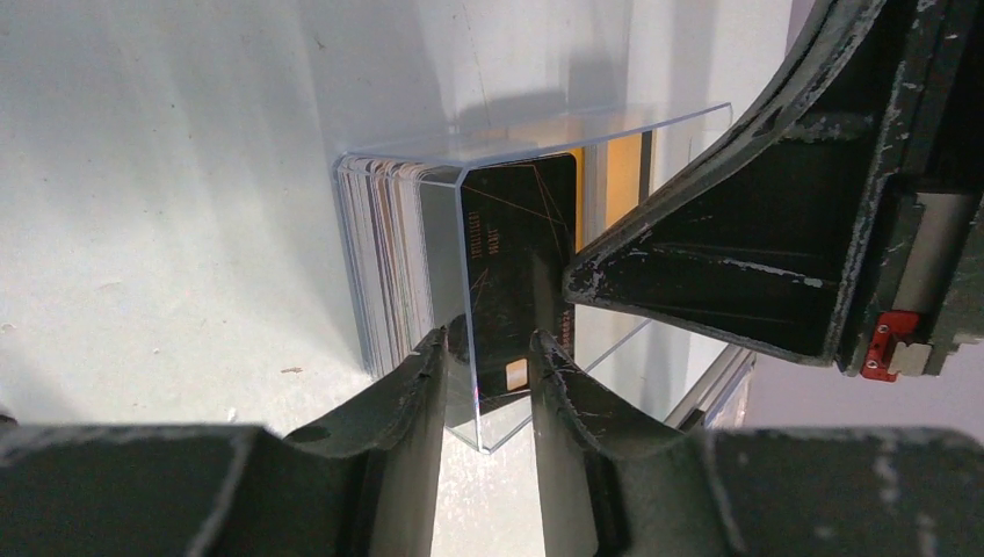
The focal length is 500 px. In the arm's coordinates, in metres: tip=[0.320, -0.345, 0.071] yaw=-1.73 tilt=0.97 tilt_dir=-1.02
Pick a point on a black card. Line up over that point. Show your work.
Black card: at (515, 257)
Going straight down, the gripper lands at: (429, 320)
Error right in the image ≈ 0.019 m
Error up in the image ≈ 0.022 m
Image right, in the arm's axes = (cos(yaw), sin(yaw)) = (cos(-1.73), sin(-1.73)) = (-0.159, -0.987)
Image up, in the arm's axes = (-sin(yaw), cos(yaw)) = (0.987, -0.159)
Move = error right · image right + error up · image up = 0.019 · (-0.159, -0.987) + 0.022 · (0.987, -0.159) = (0.019, -0.022) m
Goal = tip + move = (0.320, -0.345) + (0.019, -0.022) = (0.339, -0.367) m
Distance to move = √(0.019² + (-0.022)²) = 0.029 m
Already lined up (within 0.02 m)? 0.029 ≥ 0.02, so no
